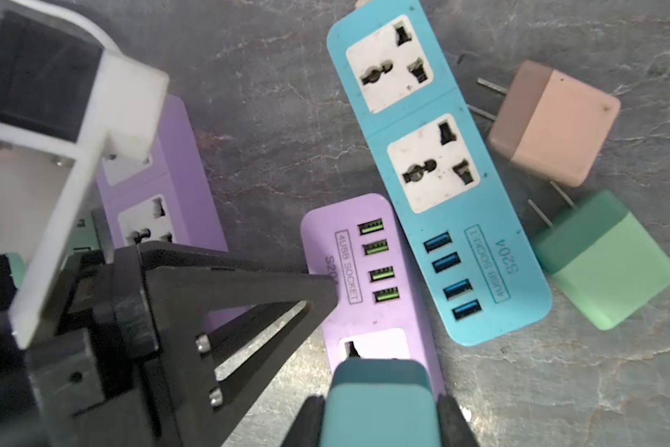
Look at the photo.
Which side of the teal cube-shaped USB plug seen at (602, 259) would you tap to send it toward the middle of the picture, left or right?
right
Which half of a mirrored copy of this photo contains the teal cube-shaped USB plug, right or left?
left
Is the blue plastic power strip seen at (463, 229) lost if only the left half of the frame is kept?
yes
